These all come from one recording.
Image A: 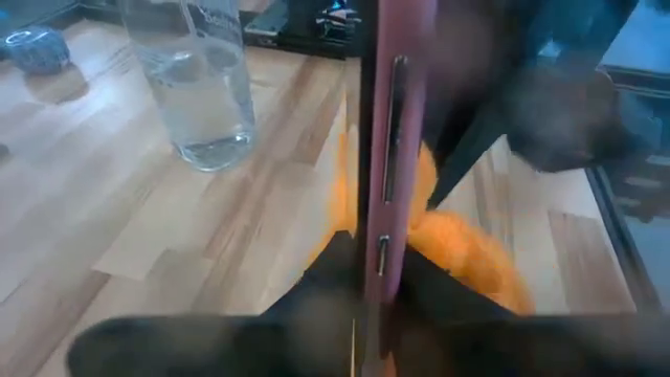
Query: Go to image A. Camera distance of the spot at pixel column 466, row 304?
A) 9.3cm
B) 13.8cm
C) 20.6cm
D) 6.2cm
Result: D) 6.2cm
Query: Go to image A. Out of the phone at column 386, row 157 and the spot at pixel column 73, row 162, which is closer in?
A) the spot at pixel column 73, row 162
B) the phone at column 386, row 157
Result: B) the phone at column 386, row 157
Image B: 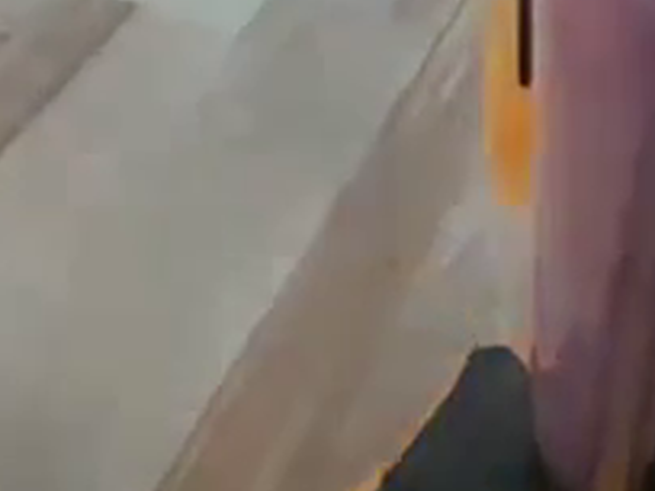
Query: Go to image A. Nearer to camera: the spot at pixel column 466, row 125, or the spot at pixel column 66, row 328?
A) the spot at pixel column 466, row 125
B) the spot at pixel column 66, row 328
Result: A) the spot at pixel column 466, row 125
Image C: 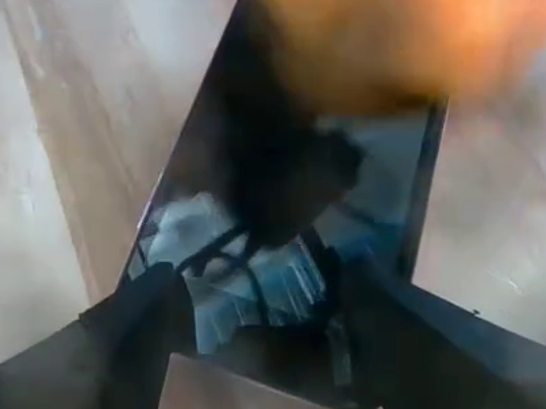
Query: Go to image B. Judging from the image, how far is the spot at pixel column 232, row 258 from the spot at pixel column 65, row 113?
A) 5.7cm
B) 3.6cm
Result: A) 5.7cm
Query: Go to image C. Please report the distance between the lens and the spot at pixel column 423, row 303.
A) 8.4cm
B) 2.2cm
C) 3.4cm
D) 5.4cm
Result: A) 8.4cm
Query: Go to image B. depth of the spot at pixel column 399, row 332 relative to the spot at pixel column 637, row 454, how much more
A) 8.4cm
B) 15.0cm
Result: B) 15.0cm
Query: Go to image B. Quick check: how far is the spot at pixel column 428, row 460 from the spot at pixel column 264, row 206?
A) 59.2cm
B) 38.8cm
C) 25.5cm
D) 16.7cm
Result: D) 16.7cm
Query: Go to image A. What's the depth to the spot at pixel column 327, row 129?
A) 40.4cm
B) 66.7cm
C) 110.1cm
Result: A) 40.4cm
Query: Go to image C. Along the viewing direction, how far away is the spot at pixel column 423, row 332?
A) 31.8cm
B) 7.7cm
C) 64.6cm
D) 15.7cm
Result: B) 7.7cm
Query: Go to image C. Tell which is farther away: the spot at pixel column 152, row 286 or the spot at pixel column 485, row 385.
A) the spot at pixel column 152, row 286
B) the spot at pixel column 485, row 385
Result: A) the spot at pixel column 152, row 286
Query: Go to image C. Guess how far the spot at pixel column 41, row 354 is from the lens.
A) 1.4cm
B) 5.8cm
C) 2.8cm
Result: B) 5.8cm
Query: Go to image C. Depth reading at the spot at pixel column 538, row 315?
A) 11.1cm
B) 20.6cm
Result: A) 11.1cm
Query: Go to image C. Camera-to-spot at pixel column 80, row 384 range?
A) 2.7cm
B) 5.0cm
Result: B) 5.0cm
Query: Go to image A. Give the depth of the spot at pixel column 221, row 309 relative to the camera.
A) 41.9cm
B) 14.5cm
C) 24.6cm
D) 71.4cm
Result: C) 24.6cm
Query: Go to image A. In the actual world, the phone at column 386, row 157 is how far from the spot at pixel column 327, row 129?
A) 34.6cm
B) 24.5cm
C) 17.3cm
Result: A) 34.6cm
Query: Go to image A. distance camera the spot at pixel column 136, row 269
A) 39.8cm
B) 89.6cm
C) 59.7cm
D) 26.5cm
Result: D) 26.5cm
